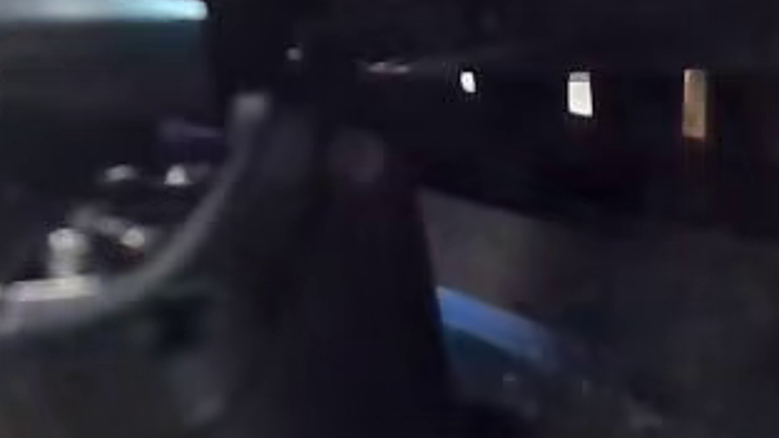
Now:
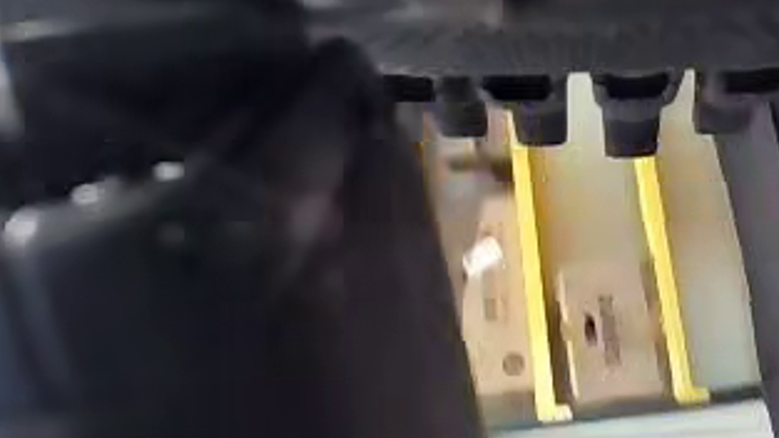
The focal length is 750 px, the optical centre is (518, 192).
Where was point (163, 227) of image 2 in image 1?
on the gripper
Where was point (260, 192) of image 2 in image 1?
moved
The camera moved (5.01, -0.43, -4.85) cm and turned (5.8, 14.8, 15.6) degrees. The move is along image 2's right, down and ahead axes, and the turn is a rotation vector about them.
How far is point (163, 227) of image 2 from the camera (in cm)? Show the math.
Match in image 1: it moves with the camera, so can't triangulate
Depth by eye ≈ 5.0 cm
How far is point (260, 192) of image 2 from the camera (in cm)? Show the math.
Match in image 1: it moved, so can't triangulate
Depth by eye ≈ 5.4 cm
